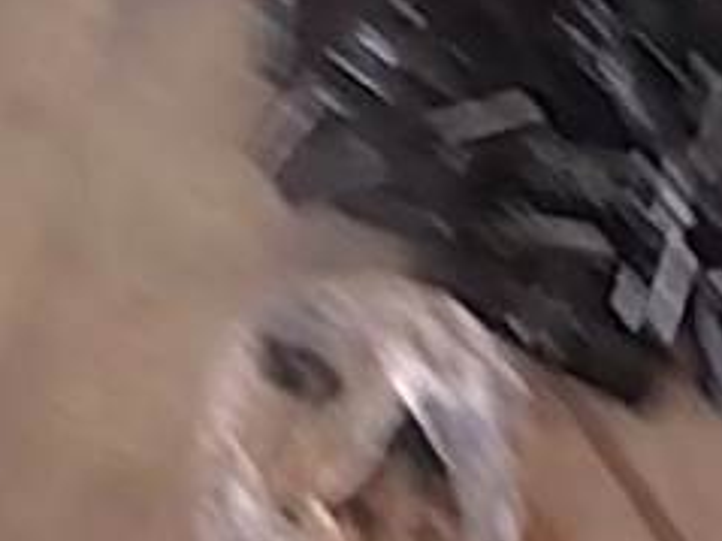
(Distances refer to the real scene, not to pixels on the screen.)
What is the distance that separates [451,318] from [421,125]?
93mm

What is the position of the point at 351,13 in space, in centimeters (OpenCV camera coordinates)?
(-0.5, -12.6, 85.5)

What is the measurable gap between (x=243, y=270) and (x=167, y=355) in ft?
0.181

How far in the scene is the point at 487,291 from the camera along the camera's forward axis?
0.842 meters

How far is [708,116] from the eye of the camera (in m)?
0.841

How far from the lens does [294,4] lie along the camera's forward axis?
2.810 ft

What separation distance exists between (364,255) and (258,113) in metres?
0.088

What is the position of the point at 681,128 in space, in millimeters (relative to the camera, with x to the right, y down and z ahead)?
(153, -68, 842)

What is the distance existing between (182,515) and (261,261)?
128 mm

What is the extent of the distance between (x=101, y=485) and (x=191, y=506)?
45 mm

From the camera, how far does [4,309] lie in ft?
2.759

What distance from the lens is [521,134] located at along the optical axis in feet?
2.716

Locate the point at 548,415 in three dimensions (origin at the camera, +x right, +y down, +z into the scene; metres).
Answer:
(0.089, 0.069, 0.840)

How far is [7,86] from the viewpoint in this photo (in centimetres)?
86.2

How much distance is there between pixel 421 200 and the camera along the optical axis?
826 mm

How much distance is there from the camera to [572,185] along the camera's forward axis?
819 mm

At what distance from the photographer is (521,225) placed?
83.6 centimetres

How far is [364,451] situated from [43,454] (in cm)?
15.3
